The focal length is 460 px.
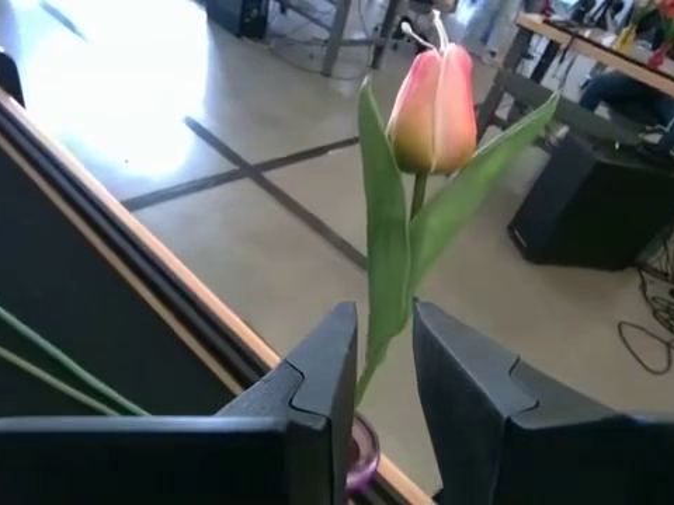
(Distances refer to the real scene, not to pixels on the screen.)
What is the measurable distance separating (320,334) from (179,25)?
3.56 metres

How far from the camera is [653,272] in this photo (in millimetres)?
2315

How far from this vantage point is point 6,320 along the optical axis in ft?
1.13

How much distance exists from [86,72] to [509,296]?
7.656ft

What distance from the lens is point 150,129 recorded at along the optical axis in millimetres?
2099

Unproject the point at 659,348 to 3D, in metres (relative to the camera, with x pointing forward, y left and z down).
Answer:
(1.877, -1.368, 0.408)

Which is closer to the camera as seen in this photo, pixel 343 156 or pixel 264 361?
pixel 264 361

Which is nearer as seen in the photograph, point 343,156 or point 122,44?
point 343,156

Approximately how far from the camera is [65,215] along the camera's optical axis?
0.44 meters

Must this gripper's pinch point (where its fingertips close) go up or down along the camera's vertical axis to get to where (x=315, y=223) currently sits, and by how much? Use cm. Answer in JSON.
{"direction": "up", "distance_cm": 13.6}

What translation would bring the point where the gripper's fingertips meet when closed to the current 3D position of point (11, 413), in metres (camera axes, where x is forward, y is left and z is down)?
(0.190, 0.224, 0.087)

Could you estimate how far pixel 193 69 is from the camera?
8.759 ft

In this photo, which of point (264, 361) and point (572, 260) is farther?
point (572, 260)

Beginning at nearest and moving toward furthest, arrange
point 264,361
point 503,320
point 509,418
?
point 509,418 → point 264,361 → point 503,320

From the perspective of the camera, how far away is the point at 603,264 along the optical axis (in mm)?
2174

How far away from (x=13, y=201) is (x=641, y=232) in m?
2.36

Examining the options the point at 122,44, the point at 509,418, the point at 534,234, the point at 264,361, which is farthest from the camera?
the point at 122,44

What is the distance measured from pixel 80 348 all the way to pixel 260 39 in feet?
11.06

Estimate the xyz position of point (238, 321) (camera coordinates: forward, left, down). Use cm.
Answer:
(38.4, 8.2, 5.8)

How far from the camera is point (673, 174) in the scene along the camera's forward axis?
1.83 m

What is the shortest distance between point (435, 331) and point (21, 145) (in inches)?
21.38

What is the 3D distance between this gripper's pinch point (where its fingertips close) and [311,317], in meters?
1.41

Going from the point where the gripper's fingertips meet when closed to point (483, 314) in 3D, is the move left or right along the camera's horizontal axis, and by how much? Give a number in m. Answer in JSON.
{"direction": "right", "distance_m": 0.556}

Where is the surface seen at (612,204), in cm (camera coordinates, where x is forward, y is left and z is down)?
(188.2, -117.1, -20.5)

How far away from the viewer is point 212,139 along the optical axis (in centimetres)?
216.1

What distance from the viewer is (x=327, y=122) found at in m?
2.60

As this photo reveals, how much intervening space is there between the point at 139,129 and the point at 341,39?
164.1cm
